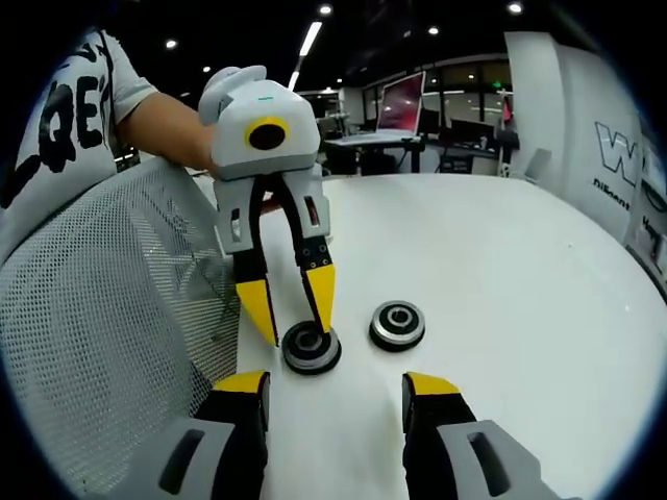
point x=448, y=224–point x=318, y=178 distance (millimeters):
241
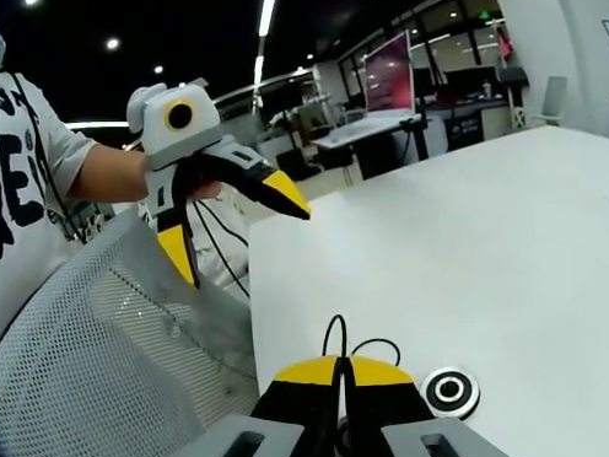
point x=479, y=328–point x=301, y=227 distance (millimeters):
343
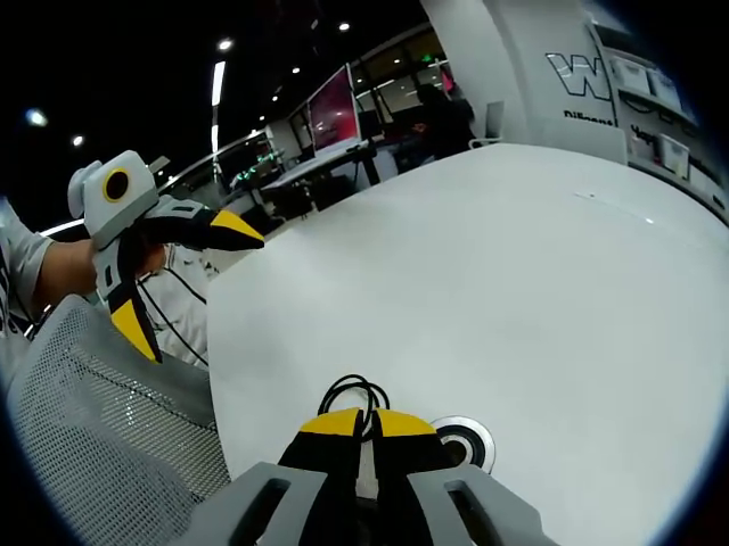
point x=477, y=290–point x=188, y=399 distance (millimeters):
291
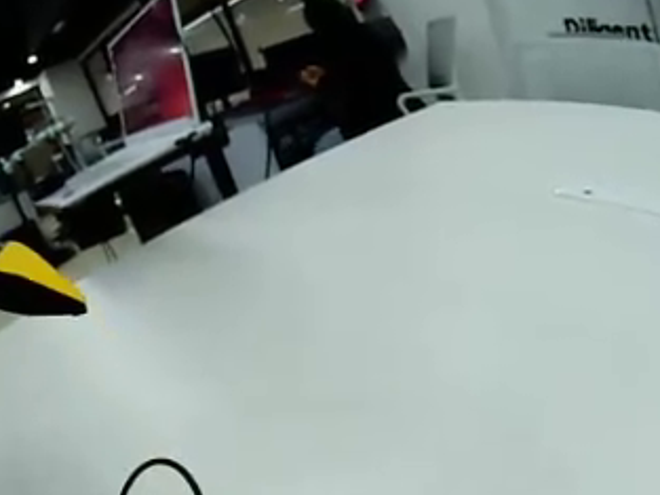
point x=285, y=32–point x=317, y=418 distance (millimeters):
3450
